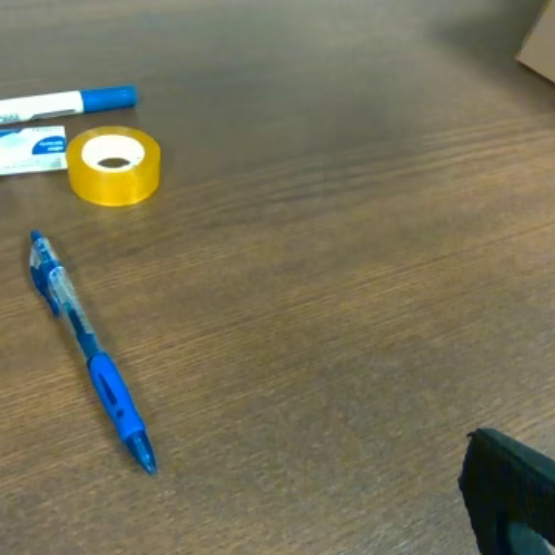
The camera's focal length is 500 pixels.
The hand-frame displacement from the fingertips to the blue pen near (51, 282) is 8.7 cm left, 4.0 cm down and 15.3 cm forward.
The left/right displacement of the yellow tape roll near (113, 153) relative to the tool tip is 6.9 cm left.
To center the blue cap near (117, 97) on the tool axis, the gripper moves 7.6 cm left and 3.2 cm up.
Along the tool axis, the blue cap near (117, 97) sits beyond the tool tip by 29.9 cm.
